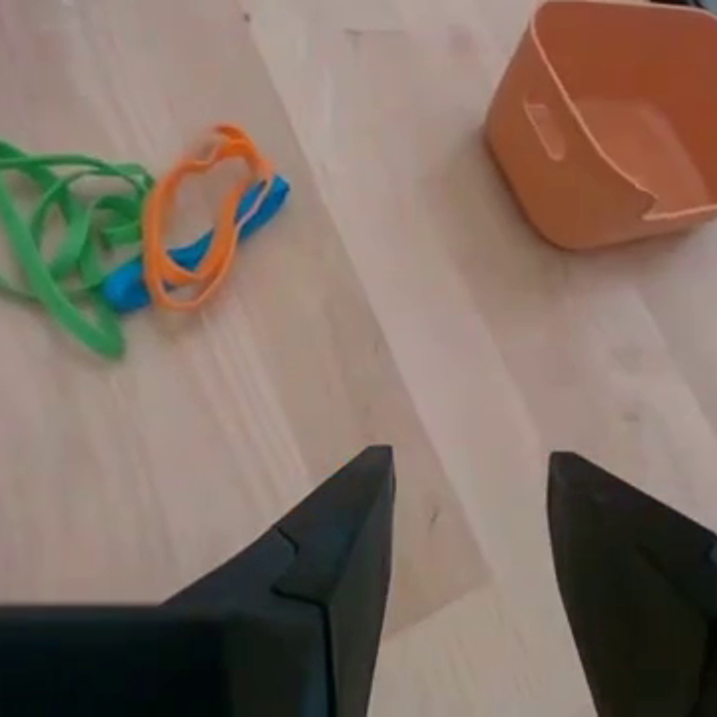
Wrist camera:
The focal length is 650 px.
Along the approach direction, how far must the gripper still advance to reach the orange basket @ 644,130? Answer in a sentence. Measured along the approach axis, the fingertips are short of the orange basket @ 644,130 by 292 mm.
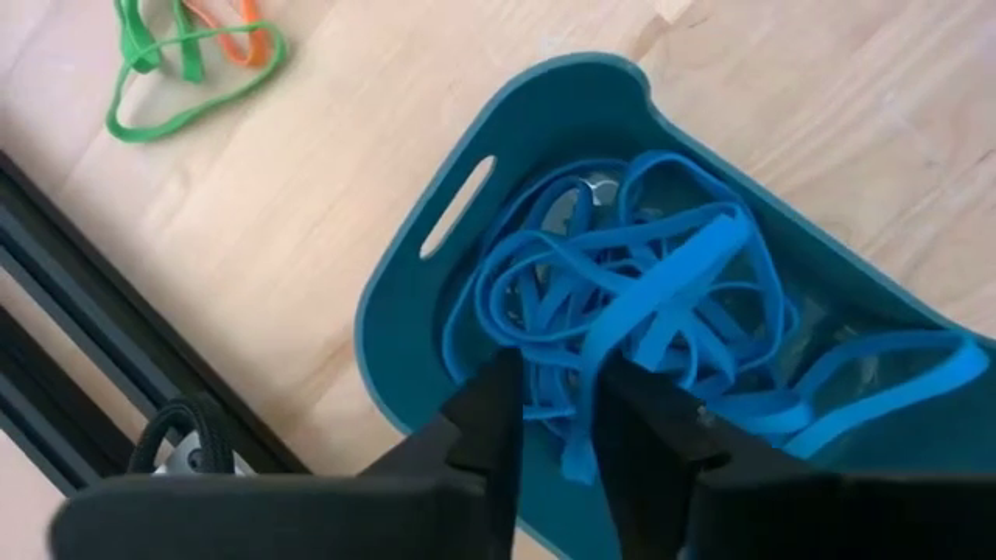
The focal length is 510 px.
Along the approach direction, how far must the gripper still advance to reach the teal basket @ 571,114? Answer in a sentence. Measured along the approach axis, the fingertips are short of the teal basket @ 571,114 by 43 mm.
